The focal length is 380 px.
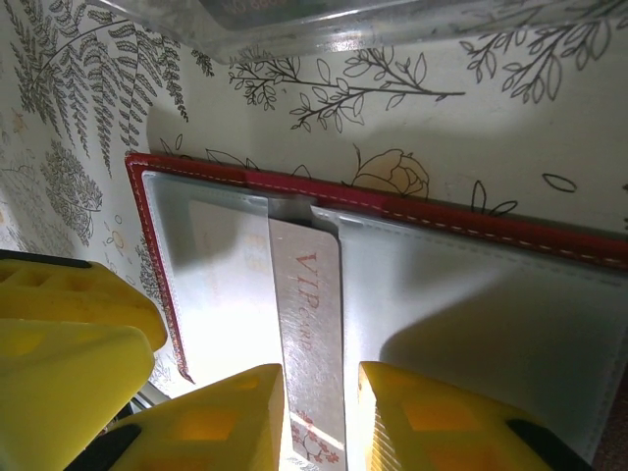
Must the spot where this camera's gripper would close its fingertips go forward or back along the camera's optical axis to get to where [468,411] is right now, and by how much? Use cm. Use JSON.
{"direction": "back", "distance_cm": 2.7}

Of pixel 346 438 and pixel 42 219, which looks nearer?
pixel 346 438

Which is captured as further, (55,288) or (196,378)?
(196,378)

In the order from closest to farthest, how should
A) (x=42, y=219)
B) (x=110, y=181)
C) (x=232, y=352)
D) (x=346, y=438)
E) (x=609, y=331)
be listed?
(x=609, y=331), (x=346, y=438), (x=232, y=352), (x=110, y=181), (x=42, y=219)

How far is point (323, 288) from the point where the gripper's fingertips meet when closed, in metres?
0.022

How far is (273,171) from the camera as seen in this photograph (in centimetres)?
10.2

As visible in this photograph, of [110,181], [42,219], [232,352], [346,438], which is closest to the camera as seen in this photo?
[346,438]

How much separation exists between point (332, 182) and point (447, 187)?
0.091ft

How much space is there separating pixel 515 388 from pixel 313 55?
3.22 inches

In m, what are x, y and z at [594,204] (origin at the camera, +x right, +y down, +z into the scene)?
(0.044, -0.005, 0.061)

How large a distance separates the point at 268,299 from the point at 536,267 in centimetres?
7.3

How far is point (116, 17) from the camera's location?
120 mm

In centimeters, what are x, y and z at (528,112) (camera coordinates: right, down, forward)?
(3.4, -2.0, 6.2)

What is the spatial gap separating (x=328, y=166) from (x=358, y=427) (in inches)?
3.01

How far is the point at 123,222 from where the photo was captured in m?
0.172

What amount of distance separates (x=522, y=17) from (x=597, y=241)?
0.123 ft

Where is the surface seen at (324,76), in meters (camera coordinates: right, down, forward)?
(0.002, -0.034, 0.082)

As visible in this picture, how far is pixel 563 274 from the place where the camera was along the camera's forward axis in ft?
0.214

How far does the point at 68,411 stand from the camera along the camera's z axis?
3.58 inches

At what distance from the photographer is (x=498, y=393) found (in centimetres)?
8.2

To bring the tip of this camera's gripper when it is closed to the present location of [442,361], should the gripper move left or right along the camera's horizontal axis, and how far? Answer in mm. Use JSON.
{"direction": "right", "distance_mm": 27}

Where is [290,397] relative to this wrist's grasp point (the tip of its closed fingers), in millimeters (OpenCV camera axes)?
(-10, 18, 32)

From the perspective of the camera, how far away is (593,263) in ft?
0.207

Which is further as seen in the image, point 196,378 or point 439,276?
point 196,378

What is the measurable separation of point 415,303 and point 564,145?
4.2cm

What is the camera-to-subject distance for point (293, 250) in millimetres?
100

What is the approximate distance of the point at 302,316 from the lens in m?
0.108
